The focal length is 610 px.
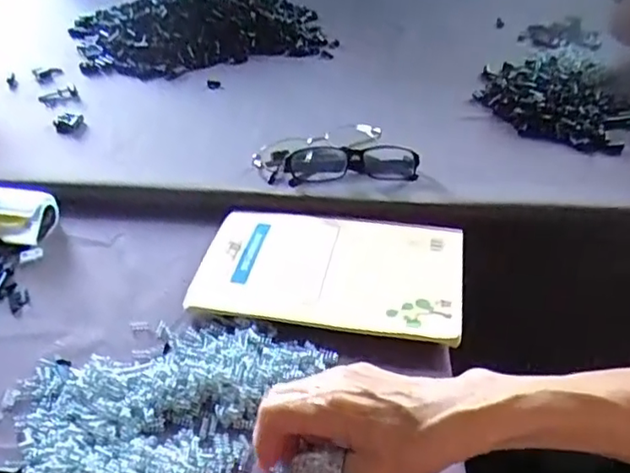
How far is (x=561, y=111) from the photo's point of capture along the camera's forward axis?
26.54 inches

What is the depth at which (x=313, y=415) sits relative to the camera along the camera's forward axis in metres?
0.316

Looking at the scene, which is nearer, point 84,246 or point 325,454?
point 325,454

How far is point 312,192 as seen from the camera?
0.576 meters

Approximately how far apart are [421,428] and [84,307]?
298mm

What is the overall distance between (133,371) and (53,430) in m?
0.061

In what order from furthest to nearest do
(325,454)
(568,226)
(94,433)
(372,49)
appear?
(372,49) → (568,226) → (94,433) → (325,454)

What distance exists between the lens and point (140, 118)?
73.0cm

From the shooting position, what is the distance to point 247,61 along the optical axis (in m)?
0.856

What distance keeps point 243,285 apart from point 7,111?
0.442 m

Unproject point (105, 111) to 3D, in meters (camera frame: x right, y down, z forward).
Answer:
(-0.244, -0.145, 0.728)

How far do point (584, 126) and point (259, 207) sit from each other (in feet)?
1.212

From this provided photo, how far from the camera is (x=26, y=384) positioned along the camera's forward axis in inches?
16.21

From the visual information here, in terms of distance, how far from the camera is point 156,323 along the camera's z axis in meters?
0.460

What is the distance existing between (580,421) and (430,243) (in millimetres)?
230

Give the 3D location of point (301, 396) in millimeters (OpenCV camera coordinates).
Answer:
(-8, 88, 328)

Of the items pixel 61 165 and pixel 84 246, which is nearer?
pixel 84 246

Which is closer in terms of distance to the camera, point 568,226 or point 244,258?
point 244,258

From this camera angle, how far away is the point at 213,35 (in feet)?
2.810

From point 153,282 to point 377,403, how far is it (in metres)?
0.255

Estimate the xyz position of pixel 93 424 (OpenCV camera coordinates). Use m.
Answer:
(-0.138, 0.117, 0.374)

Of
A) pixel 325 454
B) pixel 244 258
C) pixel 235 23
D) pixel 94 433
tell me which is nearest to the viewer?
pixel 325 454

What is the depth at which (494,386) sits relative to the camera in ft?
1.076
